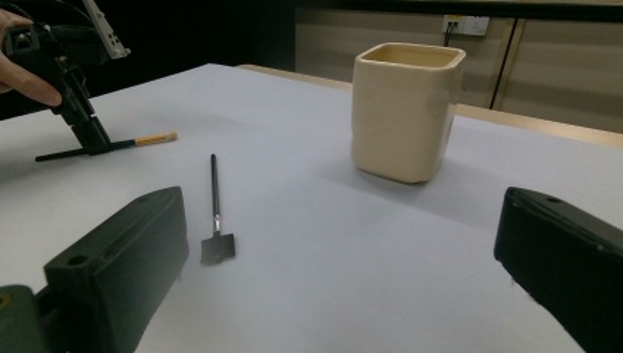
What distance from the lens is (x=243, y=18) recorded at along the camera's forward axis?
1.209 meters

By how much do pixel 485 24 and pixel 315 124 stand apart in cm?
119.0

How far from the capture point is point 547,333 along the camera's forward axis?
17.7 cm

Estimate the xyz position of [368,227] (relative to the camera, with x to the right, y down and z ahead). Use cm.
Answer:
(4.6, 4.0, 25.5)

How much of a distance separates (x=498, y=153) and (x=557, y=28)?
116.7cm

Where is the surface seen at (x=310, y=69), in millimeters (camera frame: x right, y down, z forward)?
(3, -615, 1836)

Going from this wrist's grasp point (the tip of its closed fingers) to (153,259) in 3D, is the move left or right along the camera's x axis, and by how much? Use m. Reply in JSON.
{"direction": "left", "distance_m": 0.044}

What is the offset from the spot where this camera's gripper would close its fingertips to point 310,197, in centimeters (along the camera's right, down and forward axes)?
(-0.9, 1.1, 17.9)

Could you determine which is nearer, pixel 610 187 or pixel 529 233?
pixel 529 233

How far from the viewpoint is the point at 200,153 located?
369mm

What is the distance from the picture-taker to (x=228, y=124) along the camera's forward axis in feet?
1.424

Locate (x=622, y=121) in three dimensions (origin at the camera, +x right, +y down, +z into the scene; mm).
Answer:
(1122, -199, 1141)

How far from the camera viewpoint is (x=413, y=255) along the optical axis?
0.751 ft

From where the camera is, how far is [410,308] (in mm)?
194

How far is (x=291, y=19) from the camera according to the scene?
1409 millimetres

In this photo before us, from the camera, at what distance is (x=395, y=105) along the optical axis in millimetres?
260

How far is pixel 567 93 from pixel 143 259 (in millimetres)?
1560

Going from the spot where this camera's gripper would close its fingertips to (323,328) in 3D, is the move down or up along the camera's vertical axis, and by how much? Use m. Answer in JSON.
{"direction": "down", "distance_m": 0.080}

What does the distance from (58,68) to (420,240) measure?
374 mm

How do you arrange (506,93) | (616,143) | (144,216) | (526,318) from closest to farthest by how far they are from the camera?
(144,216) → (526,318) → (616,143) → (506,93)

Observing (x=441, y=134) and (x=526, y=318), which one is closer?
(x=526, y=318)

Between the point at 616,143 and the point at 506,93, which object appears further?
the point at 506,93

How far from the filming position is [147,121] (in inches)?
17.85

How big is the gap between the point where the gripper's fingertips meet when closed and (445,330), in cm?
12.6

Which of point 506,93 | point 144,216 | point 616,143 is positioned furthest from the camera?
point 506,93

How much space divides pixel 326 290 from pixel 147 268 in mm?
157

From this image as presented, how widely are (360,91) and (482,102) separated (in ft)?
4.473
